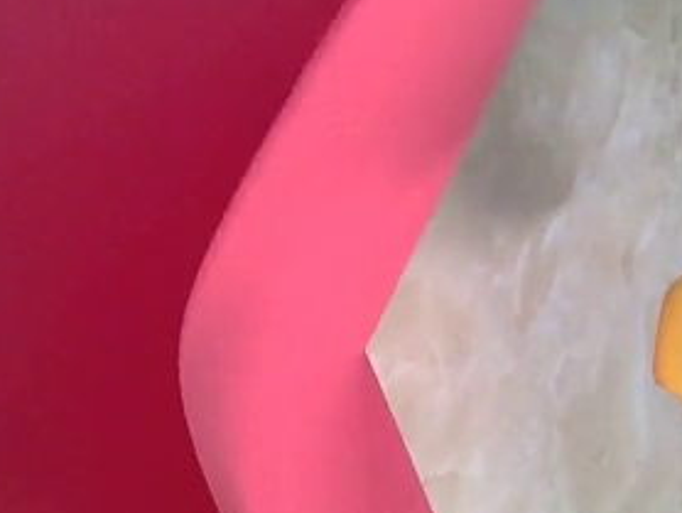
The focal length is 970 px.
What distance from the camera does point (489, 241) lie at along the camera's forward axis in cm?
22.1

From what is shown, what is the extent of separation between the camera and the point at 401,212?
0.619ft

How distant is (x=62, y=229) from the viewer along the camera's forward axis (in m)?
0.122

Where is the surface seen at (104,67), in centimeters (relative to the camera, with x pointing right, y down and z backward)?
(-3.2, -2.5, -12.8)

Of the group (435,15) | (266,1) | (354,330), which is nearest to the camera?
(266,1)

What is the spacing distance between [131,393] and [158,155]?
34 mm

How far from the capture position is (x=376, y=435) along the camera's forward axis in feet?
0.594

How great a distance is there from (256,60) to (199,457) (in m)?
0.063

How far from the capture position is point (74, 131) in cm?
12.4

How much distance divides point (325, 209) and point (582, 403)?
0.130m

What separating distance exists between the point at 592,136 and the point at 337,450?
0.460 feet

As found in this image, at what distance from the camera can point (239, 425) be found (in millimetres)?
144

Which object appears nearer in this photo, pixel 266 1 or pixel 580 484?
pixel 266 1

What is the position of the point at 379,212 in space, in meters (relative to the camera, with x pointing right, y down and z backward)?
(0.007, -0.008, -0.181)

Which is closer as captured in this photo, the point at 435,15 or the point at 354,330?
the point at 354,330

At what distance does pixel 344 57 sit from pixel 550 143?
3.80 inches

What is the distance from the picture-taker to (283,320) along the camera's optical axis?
0.156 metres

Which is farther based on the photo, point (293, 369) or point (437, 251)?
point (437, 251)

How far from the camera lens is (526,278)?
23.7 centimetres

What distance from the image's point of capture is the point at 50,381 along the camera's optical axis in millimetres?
120

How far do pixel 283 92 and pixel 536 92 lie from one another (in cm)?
10.2

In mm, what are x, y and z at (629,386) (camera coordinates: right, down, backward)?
(85, 39, -295)

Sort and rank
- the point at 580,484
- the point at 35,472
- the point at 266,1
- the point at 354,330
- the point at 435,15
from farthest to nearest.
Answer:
the point at 580,484, the point at 435,15, the point at 354,330, the point at 266,1, the point at 35,472
